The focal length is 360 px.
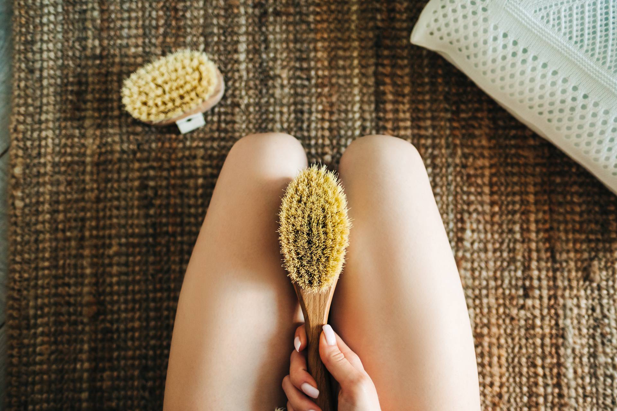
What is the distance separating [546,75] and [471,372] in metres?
0.45

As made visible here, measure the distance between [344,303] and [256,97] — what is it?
0.43 meters

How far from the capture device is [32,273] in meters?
0.68

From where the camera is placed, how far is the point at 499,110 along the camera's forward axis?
0.71 metres

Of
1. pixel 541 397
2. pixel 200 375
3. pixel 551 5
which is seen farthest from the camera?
pixel 541 397

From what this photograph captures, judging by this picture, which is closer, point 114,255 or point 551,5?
point 551,5

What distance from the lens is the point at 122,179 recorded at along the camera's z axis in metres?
0.70

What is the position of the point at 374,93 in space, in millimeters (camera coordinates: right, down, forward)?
(127, -216, 706)

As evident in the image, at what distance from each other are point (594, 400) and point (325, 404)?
563 millimetres

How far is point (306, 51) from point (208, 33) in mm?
195

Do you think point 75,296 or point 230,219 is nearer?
point 230,219

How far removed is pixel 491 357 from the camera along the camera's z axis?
26.6 inches

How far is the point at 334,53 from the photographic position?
711mm

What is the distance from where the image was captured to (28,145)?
69cm

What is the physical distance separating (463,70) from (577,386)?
0.61 meters

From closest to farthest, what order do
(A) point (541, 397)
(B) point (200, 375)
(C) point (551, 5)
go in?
(B) point (200, 375), (C) point (551, 5), (A) point (541, 397)

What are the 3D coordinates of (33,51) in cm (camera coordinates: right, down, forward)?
(-53, -30, 71)

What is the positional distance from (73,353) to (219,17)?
693 millimetres

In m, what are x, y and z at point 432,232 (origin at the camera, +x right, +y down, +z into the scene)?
(0.17, 0.04, 0.49)

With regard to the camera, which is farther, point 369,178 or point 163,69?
point 163,69

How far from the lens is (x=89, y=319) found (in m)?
0.68

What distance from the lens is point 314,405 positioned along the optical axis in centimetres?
44

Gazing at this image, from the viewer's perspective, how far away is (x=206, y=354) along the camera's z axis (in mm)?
458
